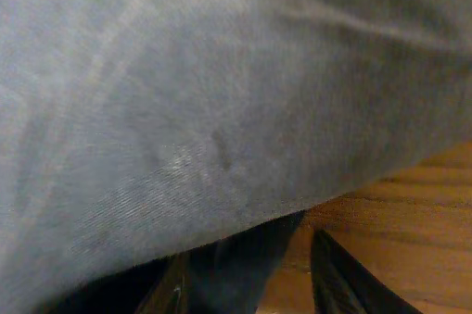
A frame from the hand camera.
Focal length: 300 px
How should I move — left/right, up/down — so the gripper aims at the garment at pixel x=180, y=106? Jog 0.024 meters to the left and 0.040 meters up.
The garment at pixel x=180, y=106 — how far ahead of the fingertips along the approach axis? It's 0.029 meters.
